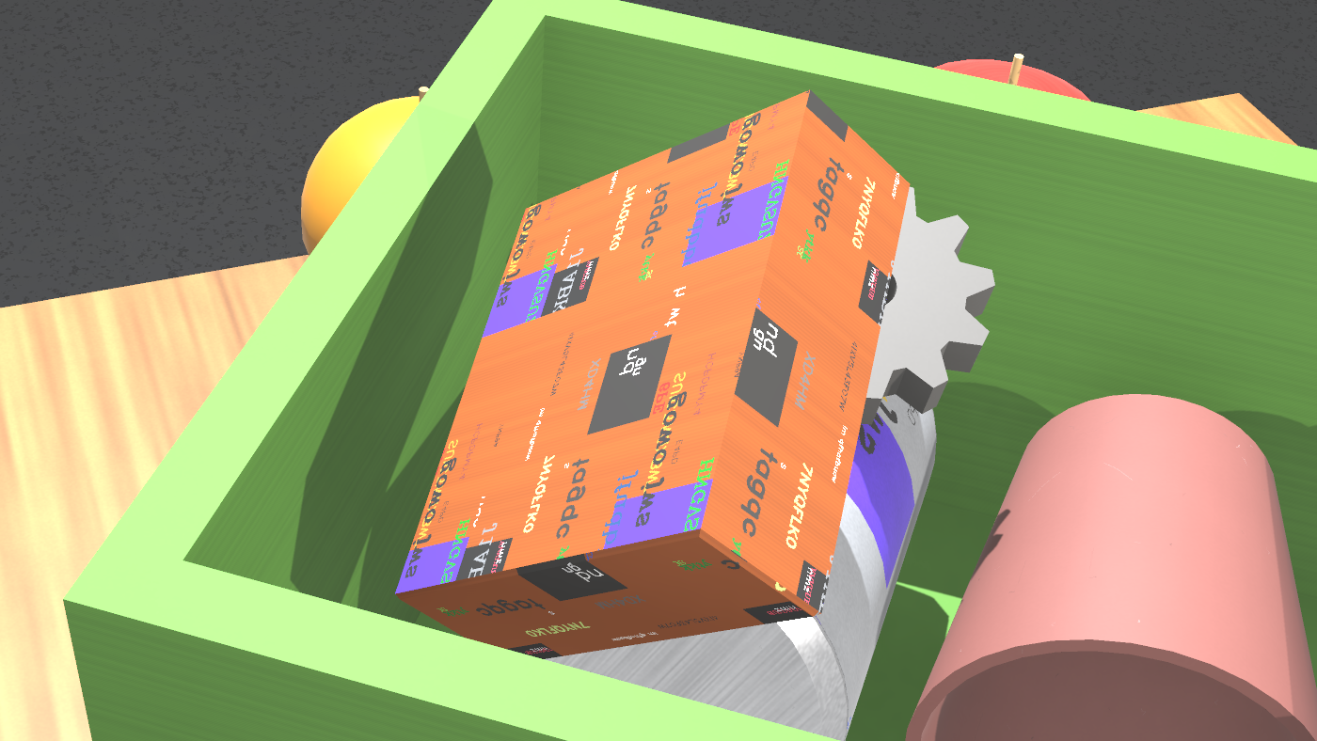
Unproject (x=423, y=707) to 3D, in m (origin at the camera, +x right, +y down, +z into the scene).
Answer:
(-0.034, 0.048, 0.259)

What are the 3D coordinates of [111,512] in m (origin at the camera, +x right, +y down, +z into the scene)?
(-0.134, 0.035, 0.442)

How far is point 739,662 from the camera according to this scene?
12.86 inches

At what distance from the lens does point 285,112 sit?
209.0cm

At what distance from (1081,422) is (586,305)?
136 millimetres

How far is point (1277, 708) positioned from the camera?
1.065ft

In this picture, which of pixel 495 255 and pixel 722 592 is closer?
pixel 722 592

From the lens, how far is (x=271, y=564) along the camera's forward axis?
31.3 cm

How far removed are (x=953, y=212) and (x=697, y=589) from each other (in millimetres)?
163

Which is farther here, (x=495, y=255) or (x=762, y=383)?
(x=495, y=255)

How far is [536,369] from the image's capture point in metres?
0.310

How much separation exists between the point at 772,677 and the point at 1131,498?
0.088 metres

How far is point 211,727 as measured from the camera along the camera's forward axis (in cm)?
27.7

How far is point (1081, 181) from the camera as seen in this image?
39.2 cm

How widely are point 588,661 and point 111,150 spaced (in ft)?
5.897

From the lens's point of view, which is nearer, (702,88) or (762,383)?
(762,383)

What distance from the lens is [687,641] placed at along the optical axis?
0.328 metres
